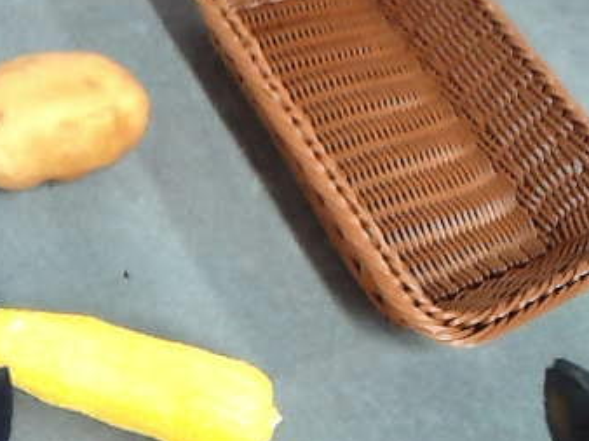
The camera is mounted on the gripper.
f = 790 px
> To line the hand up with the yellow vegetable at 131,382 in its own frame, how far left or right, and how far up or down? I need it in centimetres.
The gripper should go 6.1 centimetres left and 9.9 centimetres down.
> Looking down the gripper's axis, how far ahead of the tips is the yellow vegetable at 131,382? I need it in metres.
Something like 0.165 metres.
